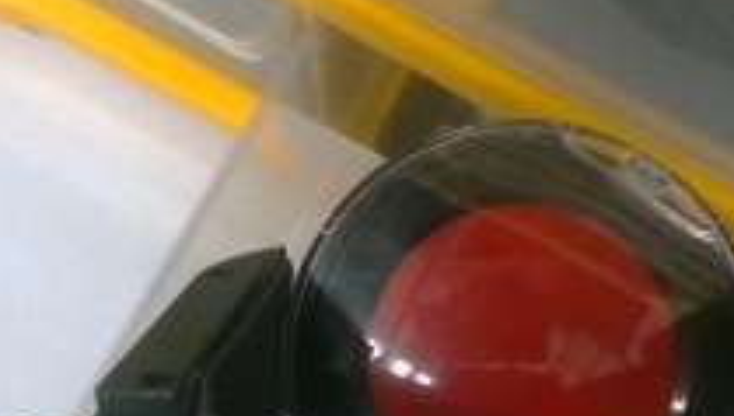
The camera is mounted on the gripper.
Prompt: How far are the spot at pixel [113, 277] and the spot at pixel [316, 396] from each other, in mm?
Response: Best guess: 162 millimeters.

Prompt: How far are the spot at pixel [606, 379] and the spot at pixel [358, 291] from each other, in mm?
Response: Best guess: 30 millimeters.

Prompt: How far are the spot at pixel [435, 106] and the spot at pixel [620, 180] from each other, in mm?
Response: Best guess: 143 millimeters.

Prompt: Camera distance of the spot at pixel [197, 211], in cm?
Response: Its depth is about 24.0 centimeters.

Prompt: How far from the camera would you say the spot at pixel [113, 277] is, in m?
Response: I'd say 0.235 meters.

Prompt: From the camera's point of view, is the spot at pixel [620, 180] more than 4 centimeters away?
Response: yes

